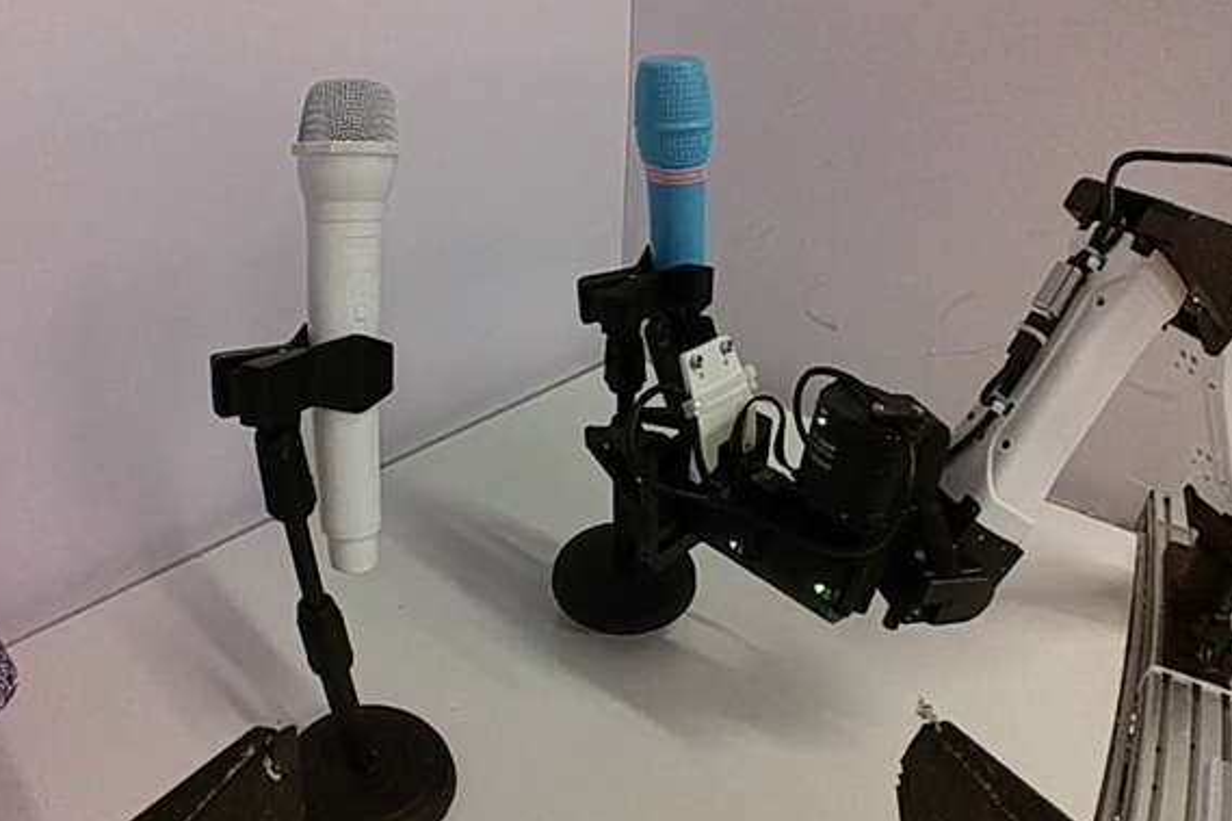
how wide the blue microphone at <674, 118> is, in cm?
Probably around 3.6 cm.
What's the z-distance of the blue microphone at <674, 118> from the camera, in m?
The camera is 0.381 m from the blue microphone at <674, 118>.
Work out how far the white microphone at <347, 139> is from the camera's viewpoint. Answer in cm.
Approximately 28.3 cm.
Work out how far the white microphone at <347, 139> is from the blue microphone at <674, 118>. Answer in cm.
It's about 18.1 cm.
